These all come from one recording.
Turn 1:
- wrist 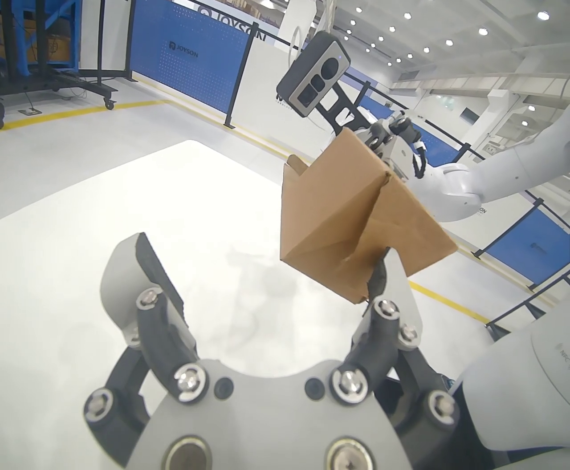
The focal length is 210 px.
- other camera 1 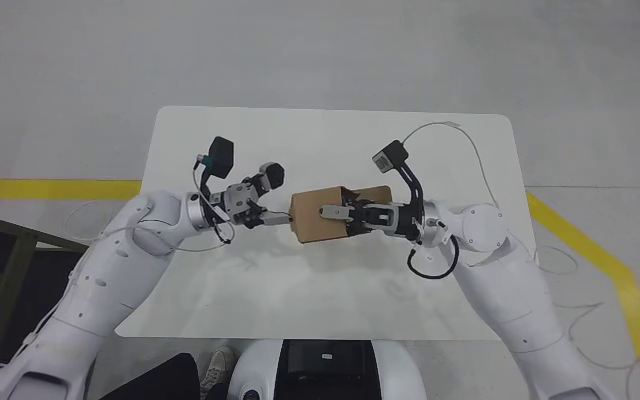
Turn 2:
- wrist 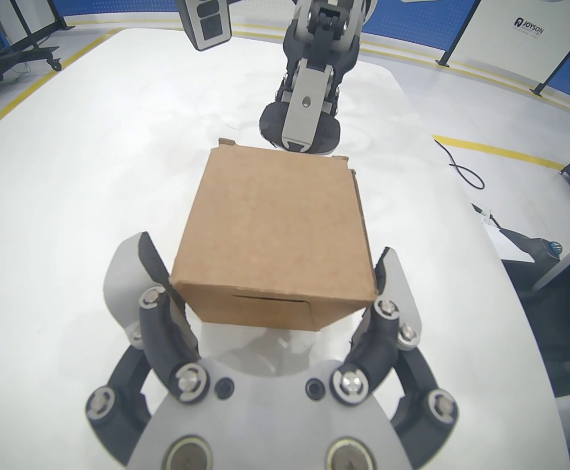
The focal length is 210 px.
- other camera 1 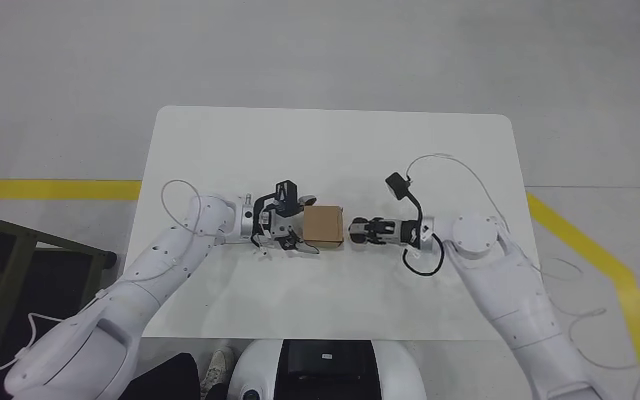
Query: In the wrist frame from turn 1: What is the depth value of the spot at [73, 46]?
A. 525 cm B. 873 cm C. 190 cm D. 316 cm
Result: C
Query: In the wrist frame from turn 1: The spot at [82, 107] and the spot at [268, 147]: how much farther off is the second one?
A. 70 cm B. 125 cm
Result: B
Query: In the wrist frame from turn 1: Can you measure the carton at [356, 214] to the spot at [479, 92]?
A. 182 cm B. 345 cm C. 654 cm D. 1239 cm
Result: C
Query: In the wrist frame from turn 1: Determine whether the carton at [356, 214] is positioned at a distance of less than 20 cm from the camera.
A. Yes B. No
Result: A
